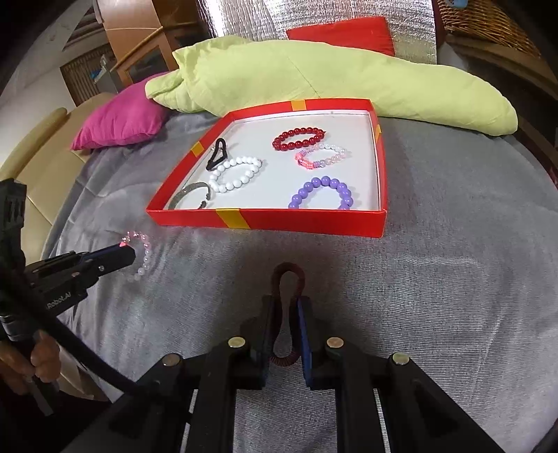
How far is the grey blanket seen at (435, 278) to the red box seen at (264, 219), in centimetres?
Roughly 14.6 centimetres

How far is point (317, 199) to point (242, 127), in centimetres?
Roughly 25.5 centimetres

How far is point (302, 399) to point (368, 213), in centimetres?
Roughly 13.2 centimetres

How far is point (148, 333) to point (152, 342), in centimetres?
Roughly 1.1 centimetres

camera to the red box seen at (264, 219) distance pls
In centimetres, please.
Roughly 17.8 centimetres

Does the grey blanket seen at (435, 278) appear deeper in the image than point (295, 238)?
No

